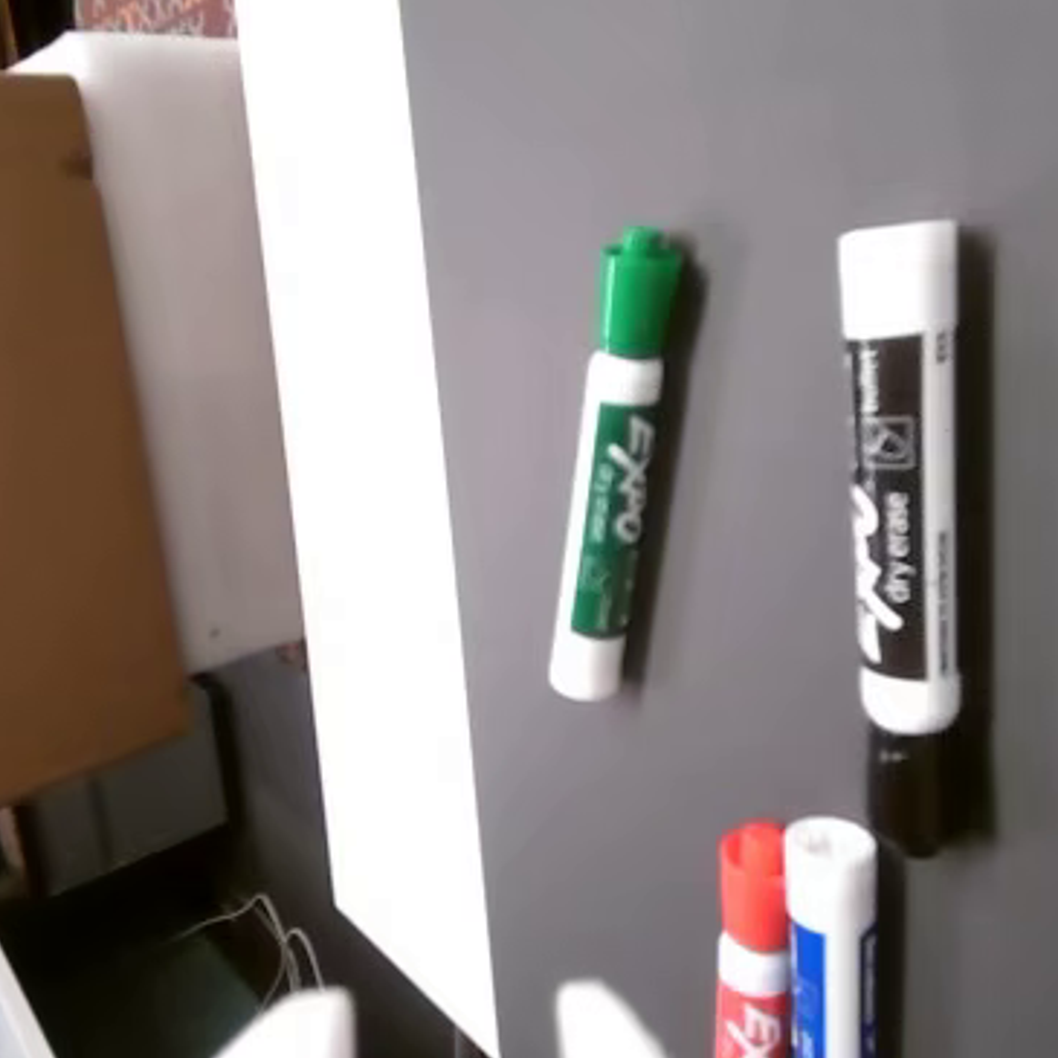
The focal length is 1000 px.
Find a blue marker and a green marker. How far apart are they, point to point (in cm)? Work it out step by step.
Blue marker: at (827, 850), depth ≈ 22.1 cm
Green marker: at (642, 271), depth ≈ 22.3 cm
Gap in the image plane ≈ 13.4 cm
Depth gap = 22.3 − 22.1 = 0.2 cm
Distance = √(gap in the image plane² + depth gap²) = √(13.4² + 0.2²) = 13.4 cm
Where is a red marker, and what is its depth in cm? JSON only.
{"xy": [752, 952], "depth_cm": 23.6}
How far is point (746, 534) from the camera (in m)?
0.23
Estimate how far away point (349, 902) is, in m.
0.48
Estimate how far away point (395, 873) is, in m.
0.43
